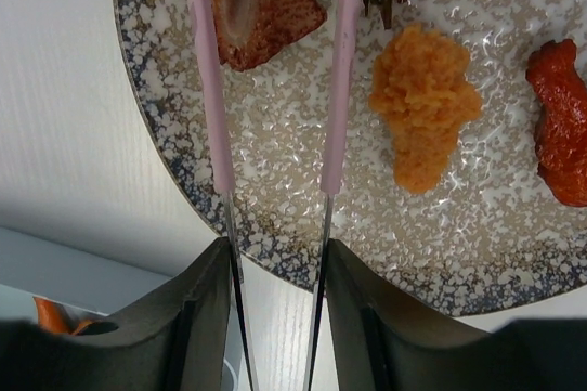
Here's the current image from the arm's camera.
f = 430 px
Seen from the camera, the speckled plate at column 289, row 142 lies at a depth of 8in.
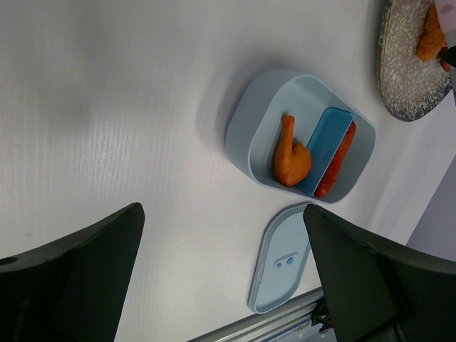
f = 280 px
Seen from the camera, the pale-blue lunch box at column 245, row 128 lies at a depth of 9in.
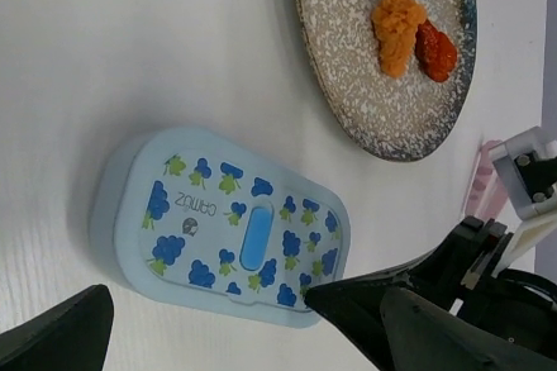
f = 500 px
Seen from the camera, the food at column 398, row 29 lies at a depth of 16in.
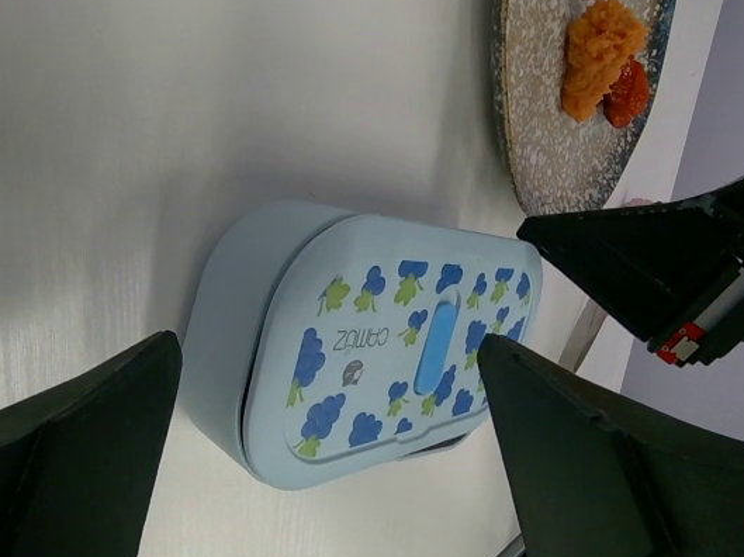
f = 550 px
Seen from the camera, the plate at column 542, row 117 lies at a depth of 13in.
